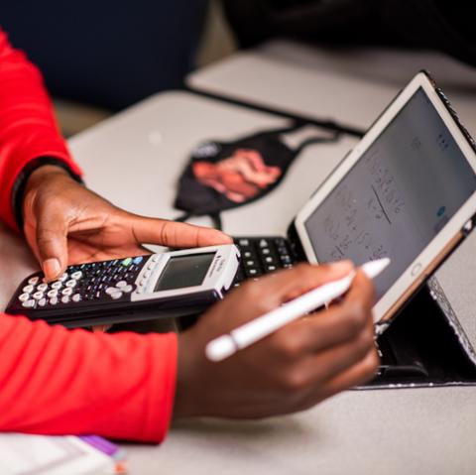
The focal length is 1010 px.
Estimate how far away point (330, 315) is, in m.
0.660
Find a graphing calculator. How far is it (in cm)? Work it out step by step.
Position in the image: (130, 289)
Edges: (7, 308), (237, 269)
Span in pixels = sqrt((237 - 7)**2 + (308 - 269)**2) = 233 px
Physical span ~ 17.9 cm
Distance from the camera = focal length * physical span / span in pixels = 1010 * 17.9 / 233 = 77.6 cm
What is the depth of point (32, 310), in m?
0.786
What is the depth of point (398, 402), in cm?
75.1
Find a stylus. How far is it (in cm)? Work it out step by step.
Position in the image: (287, 313)
Edges: (207, 355), (388, 260)
Span in pixels = sqrt((388 - 207)**2 + (355 - 260)**2) = 204 px
Physical span ~ 13.0 cm
Distance from the camera = focal length * physical span / span in pixels = 1010 * 13.0 / 204 = 64.4 cm
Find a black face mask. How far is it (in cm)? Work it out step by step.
Position in the image: (240, 170)
Edges: (175, 203), (335, 132)
Span in pixels = sqrt((335 - 175)**2 + (203 - 132)**2) = 175 px
Physical span ~ 18.2 cm
Distance from the camera = focal length * physical span / span in pixels = 1010 * 18.2 / 175 = 105.0 cm
